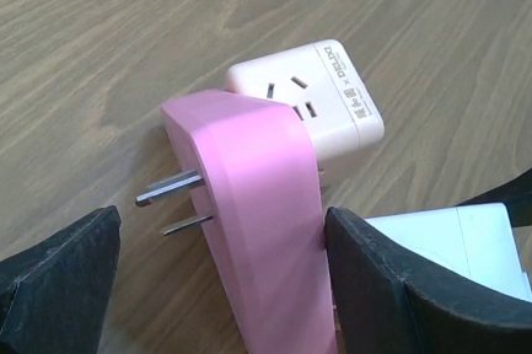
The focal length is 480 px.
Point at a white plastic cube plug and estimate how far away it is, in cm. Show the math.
Position in the image: (315, 78)
Edge pixels: (271, 54), (365, 149)
Apparent span = sqrt((365 - 271)**2 + (149 - 54)**2) = 134 px
True span ~ 6.0 cm
Distance = focal length * true span / apparent span = 480 * 6.0 / 134 = 21.5 cm
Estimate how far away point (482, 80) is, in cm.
36.0
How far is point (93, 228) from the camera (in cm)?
12.3
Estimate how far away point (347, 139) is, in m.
0.208
